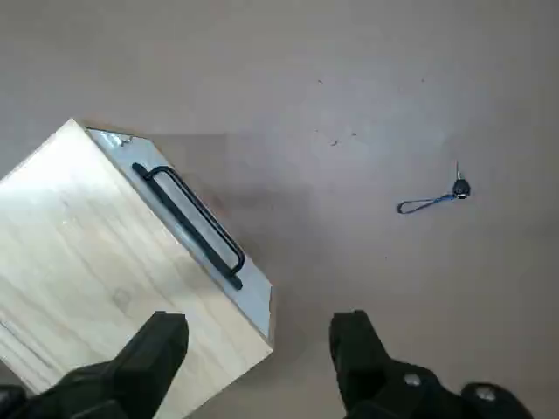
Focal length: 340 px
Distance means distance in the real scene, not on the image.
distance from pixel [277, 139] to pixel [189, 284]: 11 inches
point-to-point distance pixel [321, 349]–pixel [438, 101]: 19 inches
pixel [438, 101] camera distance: 22 inches
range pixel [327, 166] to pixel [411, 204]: 6 inches
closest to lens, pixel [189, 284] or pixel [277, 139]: pixel [189, 284]
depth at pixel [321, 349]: 25 inches
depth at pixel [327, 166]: 23 inches
